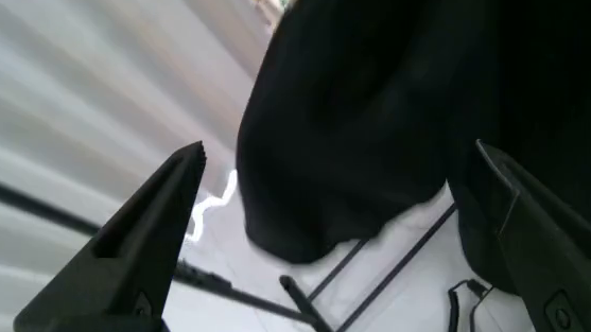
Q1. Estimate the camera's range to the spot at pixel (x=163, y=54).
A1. 110.0 cm

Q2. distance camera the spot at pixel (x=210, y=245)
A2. 141.2 cm

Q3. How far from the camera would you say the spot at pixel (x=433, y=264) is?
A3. 99.8 cm

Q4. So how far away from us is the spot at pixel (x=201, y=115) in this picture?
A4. 129.9 cm

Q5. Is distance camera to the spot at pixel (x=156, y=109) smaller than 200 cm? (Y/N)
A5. Y

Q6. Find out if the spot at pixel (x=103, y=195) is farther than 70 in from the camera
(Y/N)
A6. N

